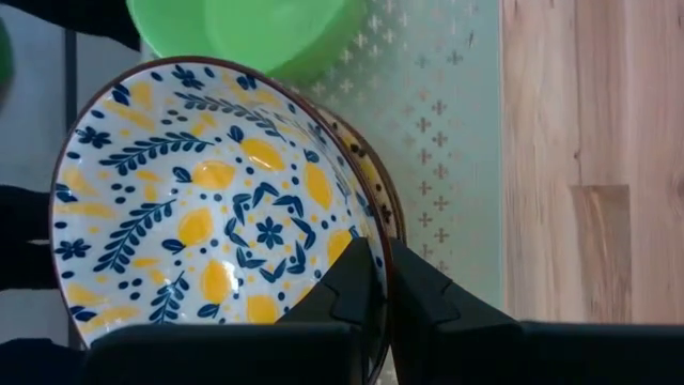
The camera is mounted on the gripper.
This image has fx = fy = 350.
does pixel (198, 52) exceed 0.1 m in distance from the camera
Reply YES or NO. YES
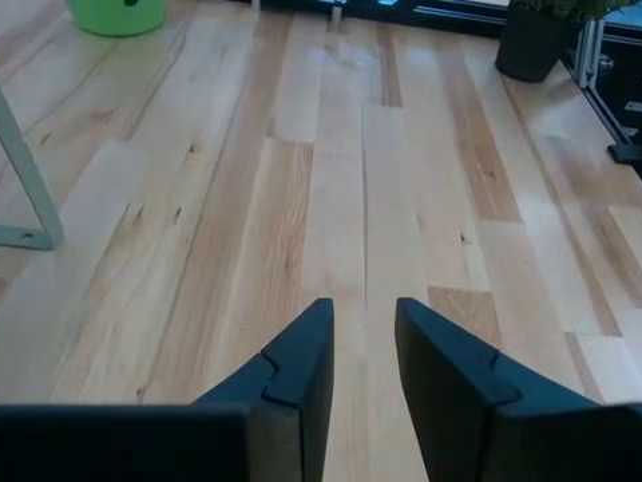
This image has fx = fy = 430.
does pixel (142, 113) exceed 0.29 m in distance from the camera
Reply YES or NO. YES
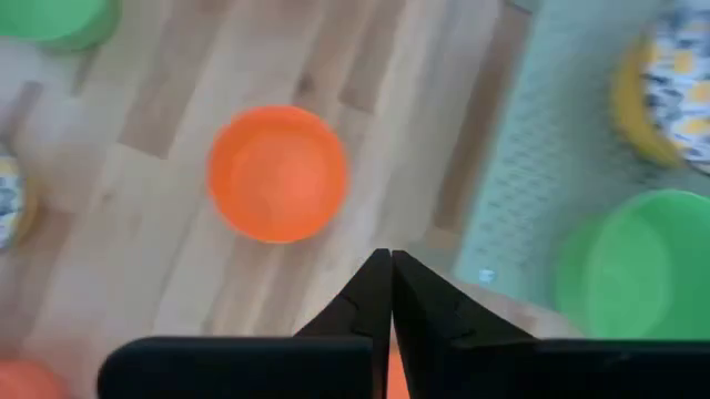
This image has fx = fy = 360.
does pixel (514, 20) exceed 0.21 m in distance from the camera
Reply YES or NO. YES
